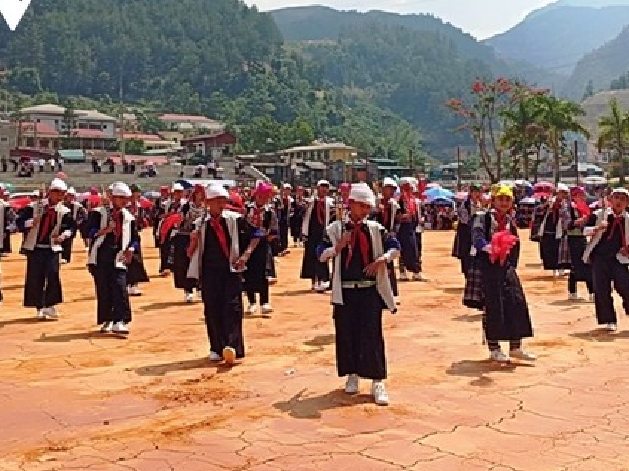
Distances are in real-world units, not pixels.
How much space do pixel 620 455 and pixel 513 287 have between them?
269cm

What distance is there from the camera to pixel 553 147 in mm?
47307

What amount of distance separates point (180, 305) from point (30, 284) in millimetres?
2255

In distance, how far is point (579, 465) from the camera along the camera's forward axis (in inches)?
199

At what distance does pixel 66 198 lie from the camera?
36.8 ft

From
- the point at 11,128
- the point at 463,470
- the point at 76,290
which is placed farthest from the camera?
the point at 11,128

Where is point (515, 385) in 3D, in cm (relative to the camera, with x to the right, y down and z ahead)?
(169, 126, 699)

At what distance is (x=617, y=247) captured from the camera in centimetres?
947

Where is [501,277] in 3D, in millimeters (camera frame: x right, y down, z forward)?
(1754, 390, 7770)

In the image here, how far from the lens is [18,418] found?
239 inches

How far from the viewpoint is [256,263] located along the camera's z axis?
1036cm

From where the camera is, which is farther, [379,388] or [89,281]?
[89,281]

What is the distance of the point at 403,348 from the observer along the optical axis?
8.61 m

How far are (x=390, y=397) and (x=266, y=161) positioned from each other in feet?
242

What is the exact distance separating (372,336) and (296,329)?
10.9 feet

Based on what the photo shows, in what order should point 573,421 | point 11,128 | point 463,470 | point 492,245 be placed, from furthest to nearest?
point 11,128
point 492,245
point 573,421
point 463,470

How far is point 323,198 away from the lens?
1446 cm

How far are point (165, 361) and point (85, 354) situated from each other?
0.95 m

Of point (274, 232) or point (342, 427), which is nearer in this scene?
point (342, 427)

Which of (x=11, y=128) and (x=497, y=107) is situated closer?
(x=497, y=107)

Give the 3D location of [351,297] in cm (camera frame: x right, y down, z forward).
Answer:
(30, 50, 663)

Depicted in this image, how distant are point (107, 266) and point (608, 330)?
18.7 ft

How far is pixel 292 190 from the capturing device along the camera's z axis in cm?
2250
